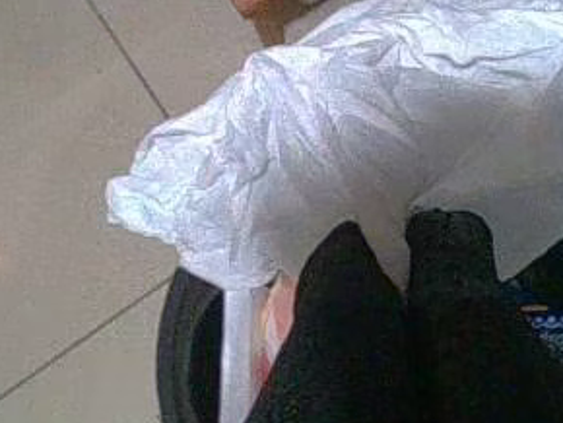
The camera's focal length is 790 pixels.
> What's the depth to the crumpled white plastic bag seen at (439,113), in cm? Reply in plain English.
The estimated depth of the crumpled white plastic bag seen at (439,113) from the camera is 10.7cm.
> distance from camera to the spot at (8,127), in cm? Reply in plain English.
In this image, the depth of the spot at (8,127) is roughly 80.1cm.
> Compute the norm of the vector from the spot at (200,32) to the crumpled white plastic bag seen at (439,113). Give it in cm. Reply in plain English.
The crumpled white plastic bag seen at (439,113) lies at a distance from the spot at (200,32) of about 70.1cm.
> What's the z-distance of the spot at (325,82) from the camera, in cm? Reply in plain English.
The depth of the spot at (325,82) is 11.2cm.
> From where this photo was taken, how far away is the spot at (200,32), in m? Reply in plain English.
Along the camera's viewing axis, the spot at (200,32) is 0.782m out.
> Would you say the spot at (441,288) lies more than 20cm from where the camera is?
nope
